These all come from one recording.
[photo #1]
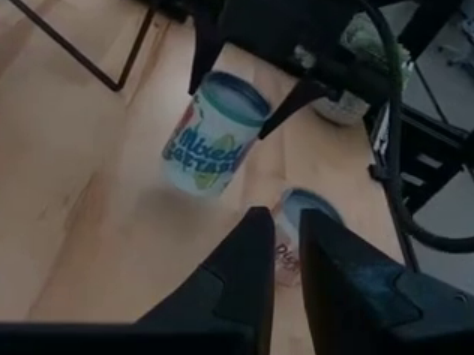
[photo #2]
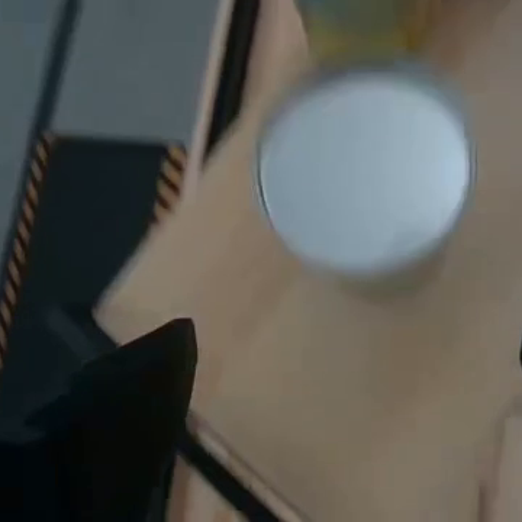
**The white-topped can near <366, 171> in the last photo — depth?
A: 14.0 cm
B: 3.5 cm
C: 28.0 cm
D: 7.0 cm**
A

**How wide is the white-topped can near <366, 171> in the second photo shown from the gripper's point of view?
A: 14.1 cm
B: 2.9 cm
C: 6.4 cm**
C

